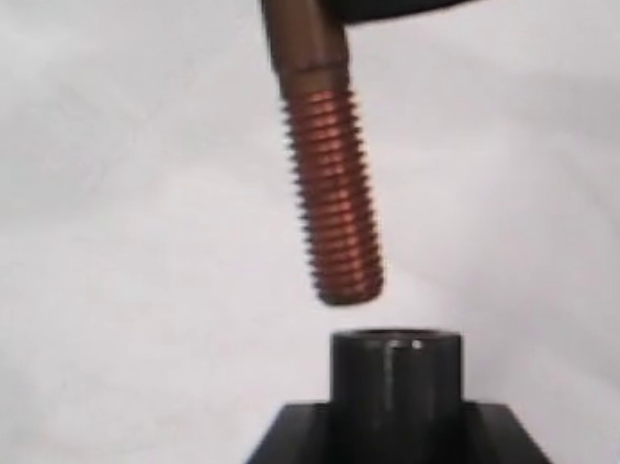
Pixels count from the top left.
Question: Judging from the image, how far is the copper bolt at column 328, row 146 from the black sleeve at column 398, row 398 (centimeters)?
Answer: 3.2 cm.

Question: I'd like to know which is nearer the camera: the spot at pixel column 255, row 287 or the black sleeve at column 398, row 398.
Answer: The black sleeve at column 398, row 398.

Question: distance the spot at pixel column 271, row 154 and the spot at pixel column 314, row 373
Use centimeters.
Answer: 12.5 cm.

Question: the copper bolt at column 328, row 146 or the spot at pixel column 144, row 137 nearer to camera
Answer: The copper bolt at column 328, row 146.

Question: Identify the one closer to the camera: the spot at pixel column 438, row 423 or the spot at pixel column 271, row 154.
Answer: The spot at pixel column 438, row 423.

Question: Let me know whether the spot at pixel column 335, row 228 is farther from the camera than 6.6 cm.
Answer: Yes.

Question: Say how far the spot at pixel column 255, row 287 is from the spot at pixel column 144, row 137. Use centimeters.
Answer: 9.9 cm.

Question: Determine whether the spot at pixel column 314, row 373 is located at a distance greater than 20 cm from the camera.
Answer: Yes.

